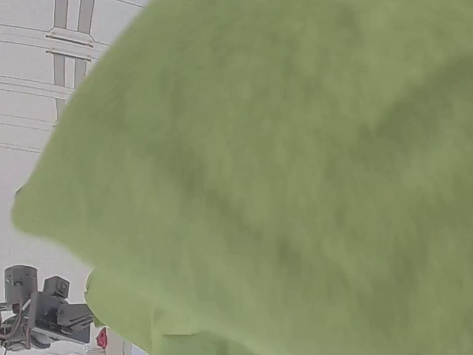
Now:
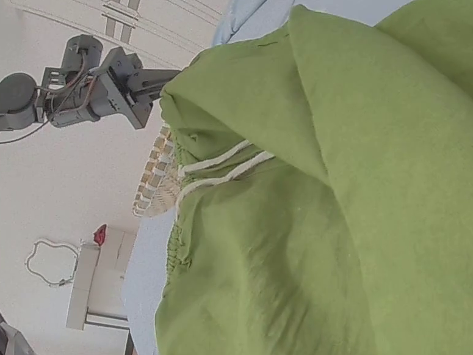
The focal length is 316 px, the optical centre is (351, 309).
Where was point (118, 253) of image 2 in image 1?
[122, 351]
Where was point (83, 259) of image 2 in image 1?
out of view
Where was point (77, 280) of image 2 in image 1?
out of view
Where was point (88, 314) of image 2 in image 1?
out of view
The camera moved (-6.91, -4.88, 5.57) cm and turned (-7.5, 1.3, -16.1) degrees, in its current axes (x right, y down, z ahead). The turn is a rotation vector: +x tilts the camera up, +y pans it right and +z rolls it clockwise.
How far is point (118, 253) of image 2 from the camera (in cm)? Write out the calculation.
Same point in image 1: (122, 351)
Lens distortion: too large to triangulate
Depth: about 263.3 cm
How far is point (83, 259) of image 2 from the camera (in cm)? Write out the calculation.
Same point in image 1: out of view, so can't triangulate
Depth: about 241.2 cm
